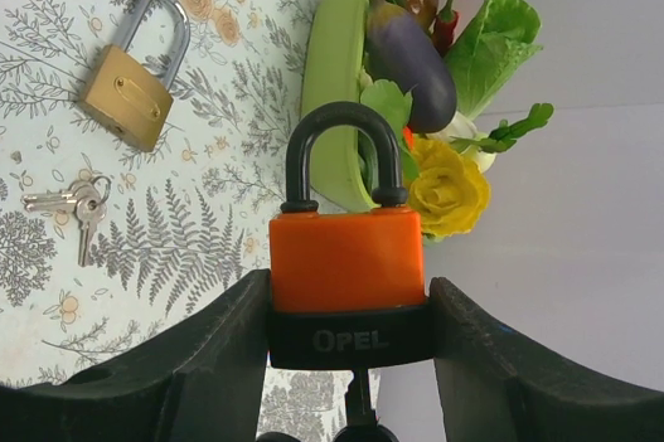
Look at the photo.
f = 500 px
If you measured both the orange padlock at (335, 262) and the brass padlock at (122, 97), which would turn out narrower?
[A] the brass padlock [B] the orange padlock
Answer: B
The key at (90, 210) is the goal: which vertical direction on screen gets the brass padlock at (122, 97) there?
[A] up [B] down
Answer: B
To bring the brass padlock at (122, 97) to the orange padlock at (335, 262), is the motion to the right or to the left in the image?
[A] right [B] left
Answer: A
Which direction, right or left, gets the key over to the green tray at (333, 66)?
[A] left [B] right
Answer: B
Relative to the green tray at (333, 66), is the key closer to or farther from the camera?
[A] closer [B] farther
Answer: A
